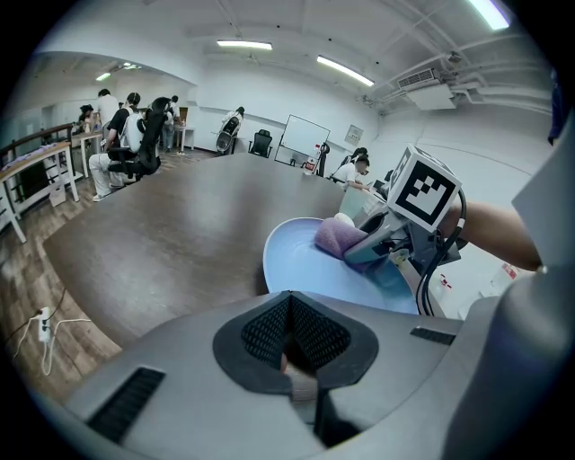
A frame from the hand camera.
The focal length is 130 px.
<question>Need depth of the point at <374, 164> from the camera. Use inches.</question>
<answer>About 143.7 inches.</answer>
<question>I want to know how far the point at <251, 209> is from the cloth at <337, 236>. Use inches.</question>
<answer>Looks like 7.2 inches.</answer>
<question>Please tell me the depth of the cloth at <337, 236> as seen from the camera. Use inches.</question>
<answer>I'd say 8.6 inches.</answer>
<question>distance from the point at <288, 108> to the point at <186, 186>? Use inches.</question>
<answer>About 187.9 inches apart.</answer>
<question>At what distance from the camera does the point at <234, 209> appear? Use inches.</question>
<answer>I'd estimate 10.4 inches.</answer>
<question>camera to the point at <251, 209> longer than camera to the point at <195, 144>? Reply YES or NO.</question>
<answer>NO</answer>
